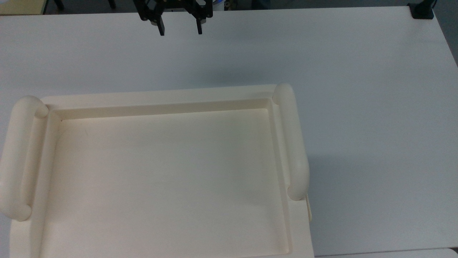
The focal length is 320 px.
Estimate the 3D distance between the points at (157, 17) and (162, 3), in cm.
4.1
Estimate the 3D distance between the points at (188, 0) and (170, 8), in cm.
4.0
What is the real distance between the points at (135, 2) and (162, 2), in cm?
4.9
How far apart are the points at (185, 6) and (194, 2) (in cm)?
2.6
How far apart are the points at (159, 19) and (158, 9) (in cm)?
4.0
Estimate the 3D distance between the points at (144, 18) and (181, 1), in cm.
8.8
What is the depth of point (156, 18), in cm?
60.4
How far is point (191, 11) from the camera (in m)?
0.58
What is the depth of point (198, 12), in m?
0.59
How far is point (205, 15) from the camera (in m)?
0.60
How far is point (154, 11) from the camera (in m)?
0.61
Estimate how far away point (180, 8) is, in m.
0.59
